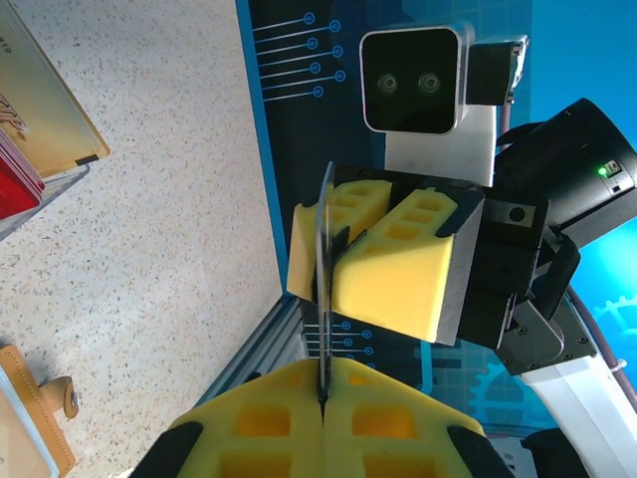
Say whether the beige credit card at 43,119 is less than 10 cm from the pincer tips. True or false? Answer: false
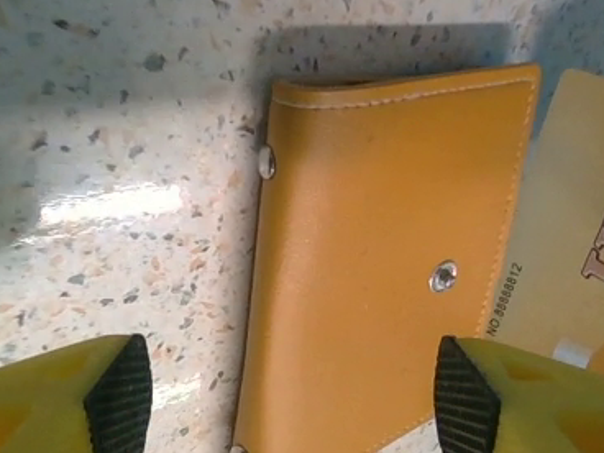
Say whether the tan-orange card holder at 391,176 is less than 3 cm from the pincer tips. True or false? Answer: false
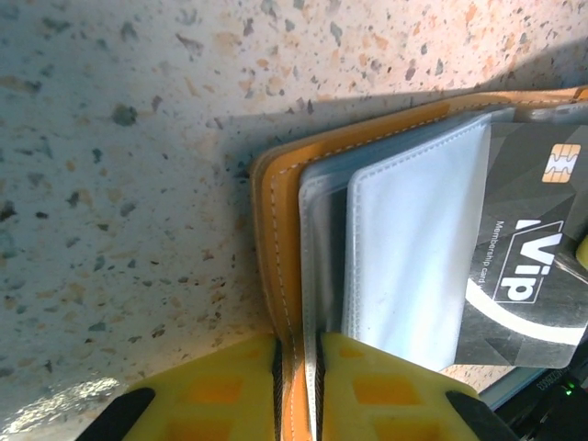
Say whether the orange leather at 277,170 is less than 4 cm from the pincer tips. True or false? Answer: false
